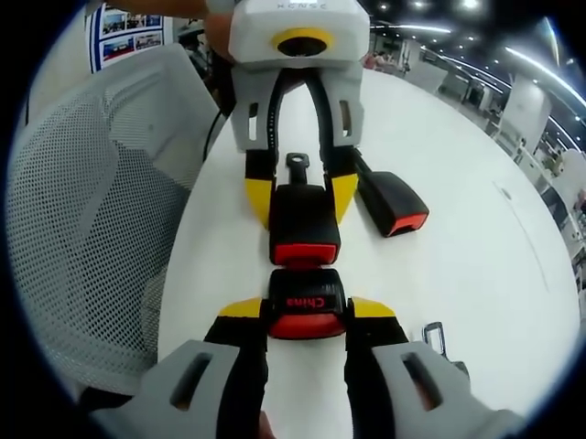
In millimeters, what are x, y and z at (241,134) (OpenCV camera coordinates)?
(-40, -59, 123)

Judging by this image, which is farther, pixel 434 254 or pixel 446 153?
pixel 446 153

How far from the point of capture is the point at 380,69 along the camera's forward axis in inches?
127.05

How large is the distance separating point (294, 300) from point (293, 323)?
0.048ft

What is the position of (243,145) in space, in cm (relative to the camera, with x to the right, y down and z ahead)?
(-3.9, -5.3, 12.8)

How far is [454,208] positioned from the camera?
21.8cm

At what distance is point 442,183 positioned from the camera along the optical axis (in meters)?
0.25

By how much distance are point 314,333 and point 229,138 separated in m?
0.28

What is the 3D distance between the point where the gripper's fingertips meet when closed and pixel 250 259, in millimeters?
60

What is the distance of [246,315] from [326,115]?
138 millimetres

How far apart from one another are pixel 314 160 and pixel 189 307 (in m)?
0.21

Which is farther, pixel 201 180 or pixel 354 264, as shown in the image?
pixel 201 180

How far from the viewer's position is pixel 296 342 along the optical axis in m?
0.12

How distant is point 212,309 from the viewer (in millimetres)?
124

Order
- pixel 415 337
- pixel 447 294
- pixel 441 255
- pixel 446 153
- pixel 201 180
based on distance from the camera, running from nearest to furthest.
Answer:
pixel 415 337, pixel 447 294, pixel 441 255, pixel 201 180, pixel 446 153

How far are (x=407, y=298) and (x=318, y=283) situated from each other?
88 millimetres

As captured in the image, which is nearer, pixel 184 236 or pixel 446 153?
pixel 184 236

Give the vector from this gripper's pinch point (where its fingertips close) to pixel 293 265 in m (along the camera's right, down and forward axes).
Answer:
(-0.008, -0.028, 0.012)

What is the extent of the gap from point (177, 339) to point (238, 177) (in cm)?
18.0

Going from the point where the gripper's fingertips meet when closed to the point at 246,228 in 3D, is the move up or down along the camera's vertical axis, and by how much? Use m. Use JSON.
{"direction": "up", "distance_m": 0.054}

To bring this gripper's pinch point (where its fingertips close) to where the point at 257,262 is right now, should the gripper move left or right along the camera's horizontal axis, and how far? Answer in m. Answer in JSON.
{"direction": "left", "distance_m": 0.037}

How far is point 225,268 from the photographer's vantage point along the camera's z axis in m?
0.15

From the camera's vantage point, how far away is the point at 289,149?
0.828 feet

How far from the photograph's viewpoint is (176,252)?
0.15 metres

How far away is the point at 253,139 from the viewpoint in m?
0.13

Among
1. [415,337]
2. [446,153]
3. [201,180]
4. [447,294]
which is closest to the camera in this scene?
[415,337]

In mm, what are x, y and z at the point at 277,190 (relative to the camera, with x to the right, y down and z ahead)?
(-18, -25, 168)
